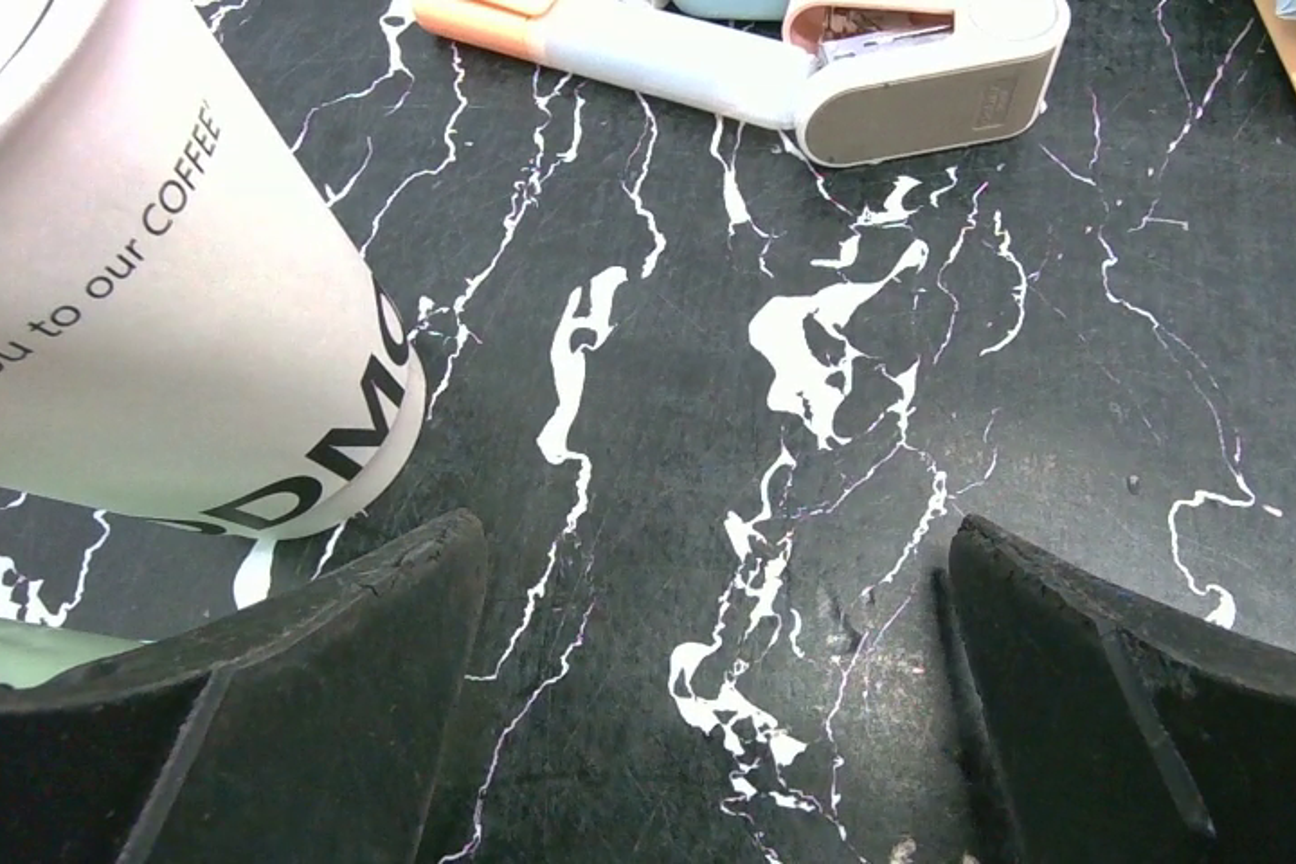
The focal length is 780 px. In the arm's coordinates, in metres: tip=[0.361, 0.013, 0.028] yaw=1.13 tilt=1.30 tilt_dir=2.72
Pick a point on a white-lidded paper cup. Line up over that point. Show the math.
White-lidded paper cup: pixel (206, 382)
Going straight down, the gripper lands at: (722, 553)
Gap right in the image ≈ -0.072 m
Gap up in the image ≈ 0.009 m
Image right, in the arm's axes = (cos(yaw), sin(yaw)) = (cos(1.13), sin(1.13)) = (0.427, 0.904)
Image up, in the arm's axes = (-sin(yaw), cos(yaw)) = (-0.904, 0.427)
Move = gap right × image right + gap up × image up = -0.072 × (0.427, 0.904) + 0.009 × (-0.904, 0.427) = (-0.039, -0.061) m
Target = tip + move = (0.361, 0.013) + (-0.039, -0.061) = (0.322, -0.048) m
Length of the move = √((-0.039)² + (-0.061)²) = 0.072 m
Lined up before the move (within 0.02 m)? 0.072 ≥ 0.02, so no
